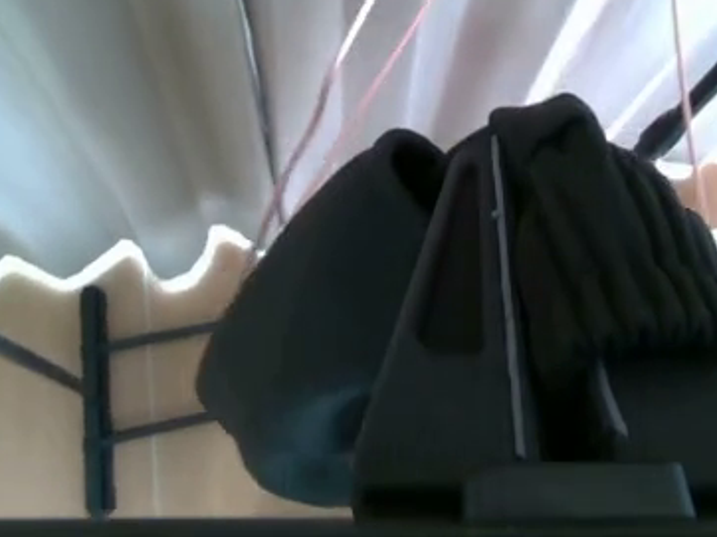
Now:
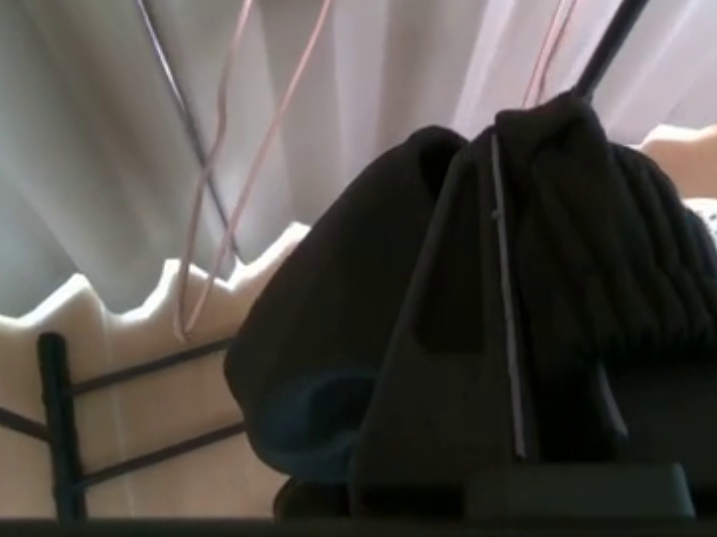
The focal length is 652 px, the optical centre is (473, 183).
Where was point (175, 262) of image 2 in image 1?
[221, 234]
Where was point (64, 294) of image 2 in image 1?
[111, 258]
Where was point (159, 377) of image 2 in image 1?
[194, 346]
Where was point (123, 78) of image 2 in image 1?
[202, 50]
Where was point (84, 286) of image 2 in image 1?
[131, 251]
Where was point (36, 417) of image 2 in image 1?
[73, 369]
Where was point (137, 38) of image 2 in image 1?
[223, 12]
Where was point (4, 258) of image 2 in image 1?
[59, 213]
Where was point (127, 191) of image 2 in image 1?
[186, 159]
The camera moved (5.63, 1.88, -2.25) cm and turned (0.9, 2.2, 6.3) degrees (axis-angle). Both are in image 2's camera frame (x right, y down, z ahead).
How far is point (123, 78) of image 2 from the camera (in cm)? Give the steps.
Match in image 1: (202, 50)
Lens distortion: small
Without the rotation = (202, 50) rotated by (-0.9, -2.2, -6.3) degrees = (160, 91)
Disparity in x = 160 - 123 = 37 px
Pixels from centre = 160 - 473 = -313 px
Depth = (focal length * move right - pixels from centre * move ahead) / disparity = (652 * 5.63 - (-313) * (-2.25)) / 37 = (3670.76 - 704.25) / 37 = 2966.51 / 37 = 80.2 cm
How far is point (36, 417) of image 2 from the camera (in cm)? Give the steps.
Match in image 1: (73, 369)
Lens distortion: small
Without the rotation = (73, 369) rotated by (-0.9, -2.2, -6.3) degrees = (60, 430)
Disparity in x = 60 - 36 = 24 px
Pixels from centre = 60 - 473 = -413 px
Depth = (focal length * move right - pixels from centre * move ahead) / disparity = (652 * 5.63 - (-413) * (-2.25)) / 24 = (3670.76 - 929.25) / 24 = 2741.51 / 24 = 114.2 cm
